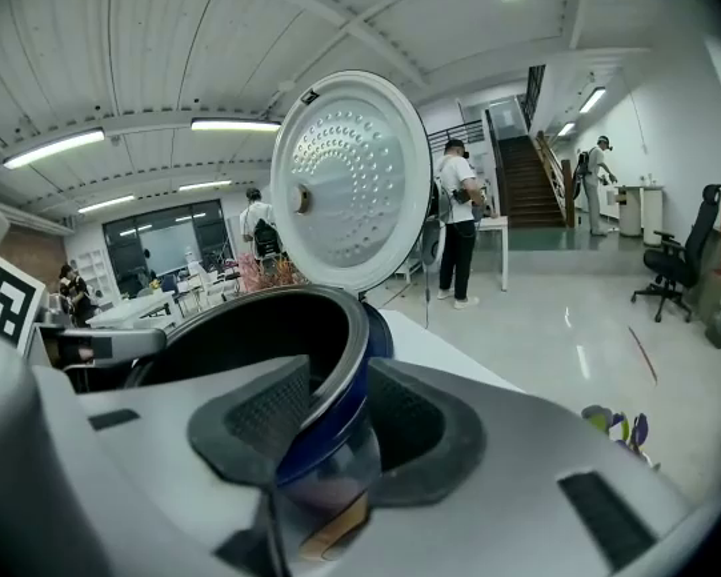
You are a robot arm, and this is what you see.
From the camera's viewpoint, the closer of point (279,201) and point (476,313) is point (279,201).
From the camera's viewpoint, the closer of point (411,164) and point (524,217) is point (411,164).
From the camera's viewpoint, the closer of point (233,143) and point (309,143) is point (309,143).
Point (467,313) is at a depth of 1.89 m.
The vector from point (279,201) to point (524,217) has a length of 5.53 m.
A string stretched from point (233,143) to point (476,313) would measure 4.45 m.
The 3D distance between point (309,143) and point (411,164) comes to 0.16 m.
